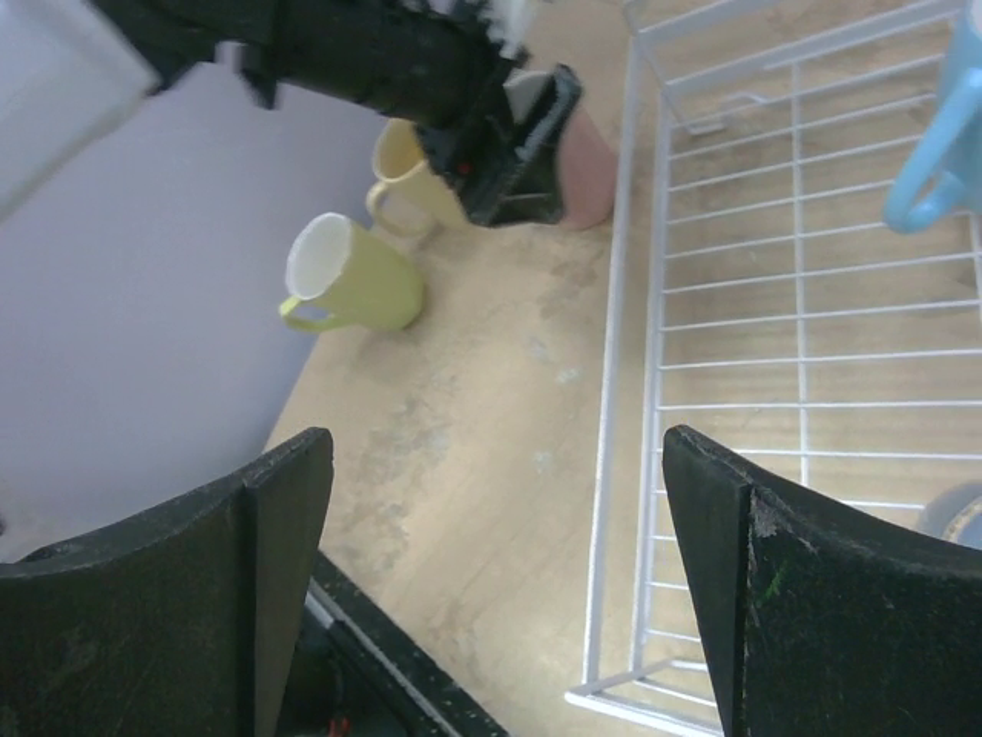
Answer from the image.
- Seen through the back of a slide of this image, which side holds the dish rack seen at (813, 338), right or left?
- Left.
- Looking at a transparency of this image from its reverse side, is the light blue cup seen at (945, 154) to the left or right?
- Left.
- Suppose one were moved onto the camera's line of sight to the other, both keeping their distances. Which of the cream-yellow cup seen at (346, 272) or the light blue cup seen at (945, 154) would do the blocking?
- The light blue cup.
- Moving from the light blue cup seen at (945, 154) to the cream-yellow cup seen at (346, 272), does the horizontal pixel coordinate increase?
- No.
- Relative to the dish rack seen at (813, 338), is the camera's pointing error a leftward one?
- Yes.
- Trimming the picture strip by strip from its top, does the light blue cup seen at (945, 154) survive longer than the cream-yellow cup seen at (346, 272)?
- No.
